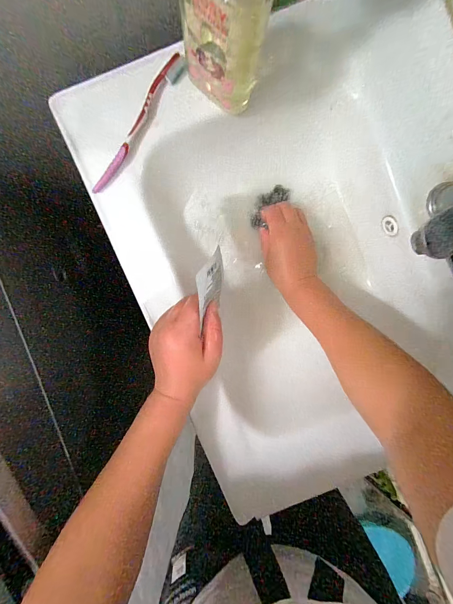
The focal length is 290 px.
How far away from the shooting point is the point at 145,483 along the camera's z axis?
293 mm

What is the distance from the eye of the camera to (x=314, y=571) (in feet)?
1.035

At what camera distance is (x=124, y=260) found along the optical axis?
14.12 inches

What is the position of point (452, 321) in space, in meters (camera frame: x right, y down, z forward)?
(0.309, 0.026, 0.393)

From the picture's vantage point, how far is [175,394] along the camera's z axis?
0.321m

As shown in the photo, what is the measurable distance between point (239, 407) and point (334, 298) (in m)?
0.195

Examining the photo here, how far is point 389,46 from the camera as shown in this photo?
351 millimetres

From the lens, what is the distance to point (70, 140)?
346mm

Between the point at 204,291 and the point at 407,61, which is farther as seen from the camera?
the point at 407,61

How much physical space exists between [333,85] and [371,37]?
0.193 feet

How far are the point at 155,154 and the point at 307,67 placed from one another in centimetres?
22.9

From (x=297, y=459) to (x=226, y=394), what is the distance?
0.123m

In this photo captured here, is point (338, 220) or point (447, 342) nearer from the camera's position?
point (447, 342)

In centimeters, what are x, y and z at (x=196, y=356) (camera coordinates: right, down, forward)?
(-3.2, 5.9, 31.3)

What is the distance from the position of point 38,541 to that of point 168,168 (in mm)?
442

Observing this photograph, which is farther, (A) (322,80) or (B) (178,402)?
(A) (322,80)

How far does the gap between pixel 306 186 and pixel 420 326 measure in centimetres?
27.6

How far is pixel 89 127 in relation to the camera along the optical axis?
0.353m

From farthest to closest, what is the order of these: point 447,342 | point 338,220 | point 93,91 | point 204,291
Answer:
point 338,220 > point 447,342 > point 93,91 > point 204,291

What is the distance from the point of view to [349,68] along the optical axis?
0.366 meters

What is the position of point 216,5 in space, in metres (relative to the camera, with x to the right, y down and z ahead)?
(-0.008, -0.233, 0.227)

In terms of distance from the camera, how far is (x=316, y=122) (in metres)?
0.411

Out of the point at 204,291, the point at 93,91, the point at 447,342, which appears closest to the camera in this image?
the point at 204,291
